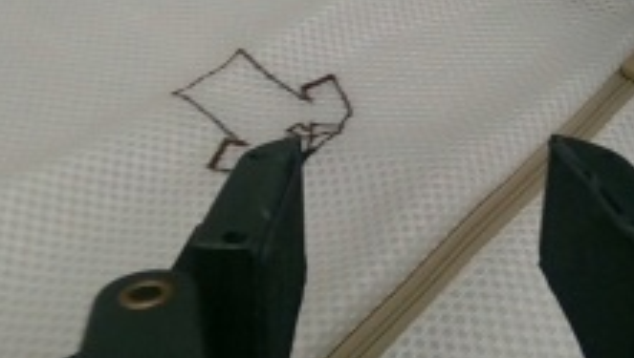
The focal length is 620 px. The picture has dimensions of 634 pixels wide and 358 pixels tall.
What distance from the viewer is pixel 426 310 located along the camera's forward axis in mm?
177

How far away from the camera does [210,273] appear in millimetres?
76

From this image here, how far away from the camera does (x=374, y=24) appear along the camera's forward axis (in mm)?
260

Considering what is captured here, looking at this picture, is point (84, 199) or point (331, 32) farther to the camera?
point (331, 32)

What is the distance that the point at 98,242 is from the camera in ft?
0.656

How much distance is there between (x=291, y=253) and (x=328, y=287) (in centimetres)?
9.4

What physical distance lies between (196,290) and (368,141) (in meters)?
0.154

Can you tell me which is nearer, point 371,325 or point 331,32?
point 371,325

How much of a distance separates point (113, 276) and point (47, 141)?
0.212ft

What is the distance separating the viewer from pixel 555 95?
0.734 feet

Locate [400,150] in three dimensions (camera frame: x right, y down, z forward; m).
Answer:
(0.029, -0.010, 0.217)

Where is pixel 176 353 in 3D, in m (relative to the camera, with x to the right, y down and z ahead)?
(-0.014, 0.017, 0.063)

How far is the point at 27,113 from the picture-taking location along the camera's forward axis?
238mm

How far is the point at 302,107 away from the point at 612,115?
11.5 centimetres

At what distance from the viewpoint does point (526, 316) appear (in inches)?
6.87

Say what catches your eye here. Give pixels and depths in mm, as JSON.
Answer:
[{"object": "tan zipper strip", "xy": [443, 267], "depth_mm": 185}, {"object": "dark brown outline drawing", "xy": [268, 107], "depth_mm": 234}]

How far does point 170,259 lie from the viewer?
19.5 centimetres

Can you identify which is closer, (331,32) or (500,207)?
(500,207)
